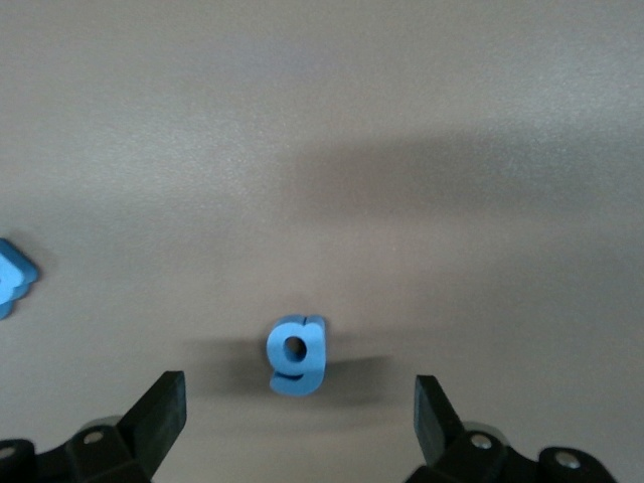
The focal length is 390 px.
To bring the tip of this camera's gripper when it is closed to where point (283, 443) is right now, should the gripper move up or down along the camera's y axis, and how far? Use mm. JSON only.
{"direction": "down", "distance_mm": 28}

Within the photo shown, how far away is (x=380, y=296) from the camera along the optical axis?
6.35 inches

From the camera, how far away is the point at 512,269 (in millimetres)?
156

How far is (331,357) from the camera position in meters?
0.168

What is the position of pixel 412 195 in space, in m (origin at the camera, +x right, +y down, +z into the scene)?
(0.034, -0.020, 0.152)

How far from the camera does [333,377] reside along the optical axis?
17.0 centimetres

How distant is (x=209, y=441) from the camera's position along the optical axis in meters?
0.179

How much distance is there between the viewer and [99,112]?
152 mm

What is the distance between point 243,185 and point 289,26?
0.201ft

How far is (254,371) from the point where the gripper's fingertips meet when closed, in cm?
2.3

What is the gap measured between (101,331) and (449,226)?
0.511 ft

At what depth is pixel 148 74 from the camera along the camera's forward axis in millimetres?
148

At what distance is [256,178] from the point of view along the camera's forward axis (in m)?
0.154

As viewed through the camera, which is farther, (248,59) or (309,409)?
(309,409)

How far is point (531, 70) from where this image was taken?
0.464 feet

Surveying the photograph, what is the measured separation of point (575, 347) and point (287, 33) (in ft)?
0.558

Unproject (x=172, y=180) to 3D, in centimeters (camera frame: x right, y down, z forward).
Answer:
(-6.1, -2.6, 15.6)

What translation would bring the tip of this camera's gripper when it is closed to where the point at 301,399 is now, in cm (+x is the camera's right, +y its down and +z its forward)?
(0.0, 0.6, 0.8)

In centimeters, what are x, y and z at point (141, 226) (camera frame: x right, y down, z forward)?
(-7.6, -0.8, 16.0)

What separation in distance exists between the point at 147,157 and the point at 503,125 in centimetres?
13.9

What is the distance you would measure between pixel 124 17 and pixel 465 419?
213 millimetres

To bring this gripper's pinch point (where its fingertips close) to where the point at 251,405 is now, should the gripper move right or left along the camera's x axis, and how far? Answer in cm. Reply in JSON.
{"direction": "left", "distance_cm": 2.3}

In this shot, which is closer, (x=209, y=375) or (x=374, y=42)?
(x=374, y=42)

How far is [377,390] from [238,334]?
0.065 metres

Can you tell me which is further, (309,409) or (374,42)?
(309,409)
